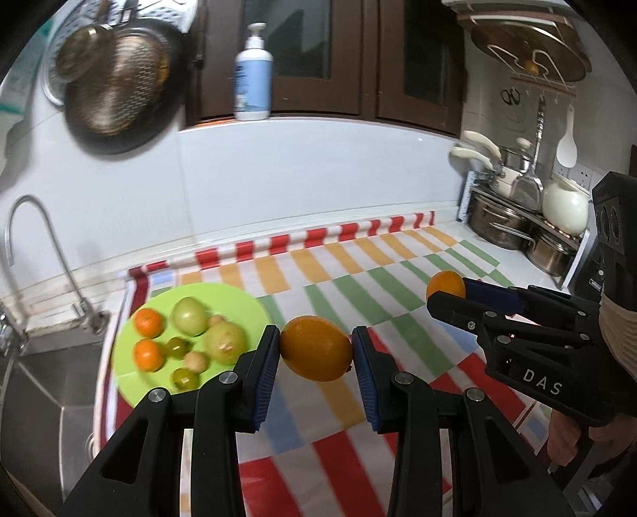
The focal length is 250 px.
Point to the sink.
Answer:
[44,382]

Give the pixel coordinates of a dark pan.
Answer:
[120,88]

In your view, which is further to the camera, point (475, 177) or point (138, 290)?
point (475, 177)

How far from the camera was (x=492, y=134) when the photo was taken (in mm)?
549

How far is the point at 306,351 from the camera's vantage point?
0.344ft

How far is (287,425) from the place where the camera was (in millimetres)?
203

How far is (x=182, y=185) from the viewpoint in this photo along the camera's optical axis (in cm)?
34.2

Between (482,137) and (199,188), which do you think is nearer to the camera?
(199,188)

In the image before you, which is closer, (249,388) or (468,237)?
(249,388)

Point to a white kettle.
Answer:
[565, 207]

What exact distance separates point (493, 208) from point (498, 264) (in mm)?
179

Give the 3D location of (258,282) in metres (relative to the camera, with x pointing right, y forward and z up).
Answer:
(-0.094, 0.392, -0.020)

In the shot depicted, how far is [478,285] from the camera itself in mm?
154

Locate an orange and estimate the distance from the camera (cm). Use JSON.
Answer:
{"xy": [317, 348], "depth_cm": 10.5}

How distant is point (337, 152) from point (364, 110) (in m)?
0.156

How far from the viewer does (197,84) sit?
30.2cm

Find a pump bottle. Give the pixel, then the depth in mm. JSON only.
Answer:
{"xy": [253, 80], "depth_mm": 296}

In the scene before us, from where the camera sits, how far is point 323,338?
10.7 cm

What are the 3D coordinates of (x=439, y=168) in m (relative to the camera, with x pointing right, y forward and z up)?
(0.328, 0.550, 0.272)

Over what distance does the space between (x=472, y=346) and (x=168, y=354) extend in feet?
1.321

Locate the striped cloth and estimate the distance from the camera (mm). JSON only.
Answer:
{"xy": [358, 286], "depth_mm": 390}

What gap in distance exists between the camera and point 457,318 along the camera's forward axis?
0.129 metres

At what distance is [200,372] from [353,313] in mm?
216
